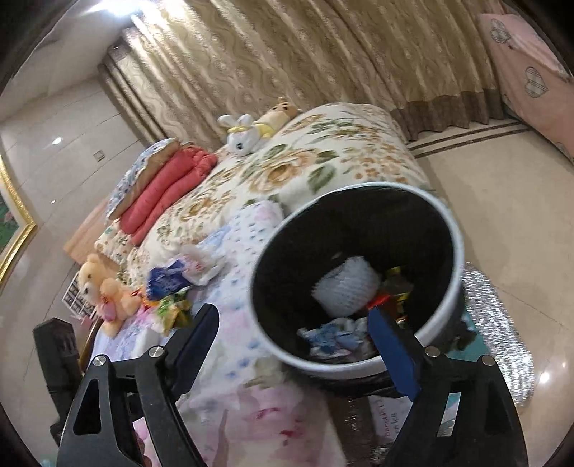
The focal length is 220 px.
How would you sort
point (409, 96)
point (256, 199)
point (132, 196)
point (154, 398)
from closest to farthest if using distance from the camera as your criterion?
point (154, 398) → point (256, 199) → point (132, 196) → point (409, 96)

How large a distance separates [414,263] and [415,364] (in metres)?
0.213

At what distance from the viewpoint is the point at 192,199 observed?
72.9cm

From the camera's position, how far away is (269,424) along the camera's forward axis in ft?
0.452

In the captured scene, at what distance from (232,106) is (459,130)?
5.271 feet

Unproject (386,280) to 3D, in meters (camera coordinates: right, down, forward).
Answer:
(0.130, 0.047, 0.284)

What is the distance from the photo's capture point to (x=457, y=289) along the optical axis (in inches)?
4.48

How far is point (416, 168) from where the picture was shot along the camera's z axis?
406 millimetres

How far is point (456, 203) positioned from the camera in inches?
28.32

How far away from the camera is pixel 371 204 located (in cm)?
24.0

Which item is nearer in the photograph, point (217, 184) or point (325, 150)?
point (325, 150)

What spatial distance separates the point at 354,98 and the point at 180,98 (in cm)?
127.3

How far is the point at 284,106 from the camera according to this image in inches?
31.92

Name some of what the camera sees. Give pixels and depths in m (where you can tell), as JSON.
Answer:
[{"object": "white paper roll", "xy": [346, 284], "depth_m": 0.259}, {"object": "silver mat", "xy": [499, 323]}, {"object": "peach teddy bear", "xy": [104, 287], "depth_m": 0.423}]

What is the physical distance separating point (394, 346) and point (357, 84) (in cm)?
149.9

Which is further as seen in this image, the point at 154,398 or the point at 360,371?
the point at 360,371

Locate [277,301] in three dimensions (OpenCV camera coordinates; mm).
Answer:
(-15, 58, 232)

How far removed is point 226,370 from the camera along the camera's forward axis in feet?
0.657
